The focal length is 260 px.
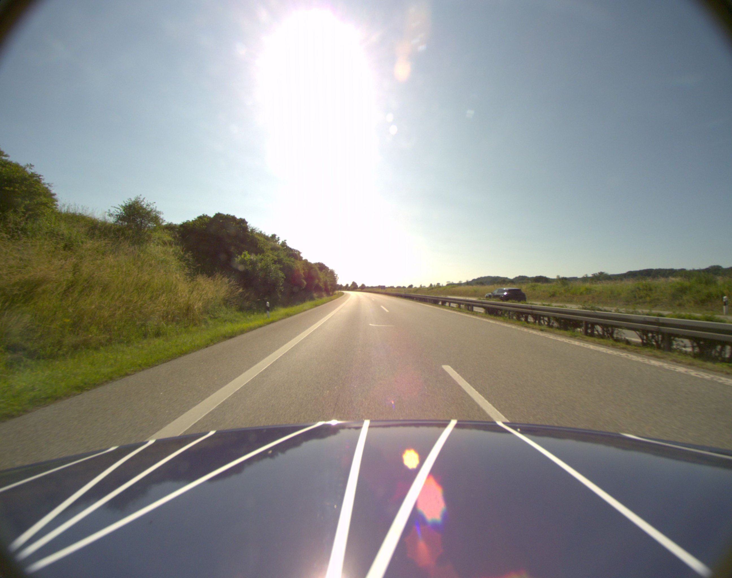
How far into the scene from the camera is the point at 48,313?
7.94 metres

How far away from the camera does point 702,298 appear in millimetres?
17822

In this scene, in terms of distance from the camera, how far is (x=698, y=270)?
1999 centimetres

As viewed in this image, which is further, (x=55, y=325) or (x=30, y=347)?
(x=55, y=325)

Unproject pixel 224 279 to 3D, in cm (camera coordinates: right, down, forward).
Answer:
(-1145, -102, 2052)

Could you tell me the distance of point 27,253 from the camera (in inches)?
378

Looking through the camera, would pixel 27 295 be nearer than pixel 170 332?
Yes

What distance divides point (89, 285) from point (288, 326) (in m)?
7.36

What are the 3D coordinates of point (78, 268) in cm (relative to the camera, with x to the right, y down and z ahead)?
(-1185, -97, 1053)

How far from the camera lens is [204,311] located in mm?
14329

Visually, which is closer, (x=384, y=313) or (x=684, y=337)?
(x=684, y=337)

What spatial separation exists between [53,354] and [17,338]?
2.87ft

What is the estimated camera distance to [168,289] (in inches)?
533

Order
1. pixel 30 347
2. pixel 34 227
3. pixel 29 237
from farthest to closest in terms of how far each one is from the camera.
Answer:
1. pixel 34 227
2. pixel 29 237
3. pixel 30 347

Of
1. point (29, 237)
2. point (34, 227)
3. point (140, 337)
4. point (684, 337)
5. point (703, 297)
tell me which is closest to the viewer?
point (684, 337)

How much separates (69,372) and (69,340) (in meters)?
2.55

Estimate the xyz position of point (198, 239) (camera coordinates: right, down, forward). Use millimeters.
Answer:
(-15125, -4666, 22982)

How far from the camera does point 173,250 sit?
18.7 metres

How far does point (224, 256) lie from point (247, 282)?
3.30m

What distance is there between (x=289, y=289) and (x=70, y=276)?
2146 cm

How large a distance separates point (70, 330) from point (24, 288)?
1.81 m

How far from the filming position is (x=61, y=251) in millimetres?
10950

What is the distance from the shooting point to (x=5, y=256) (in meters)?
8.56
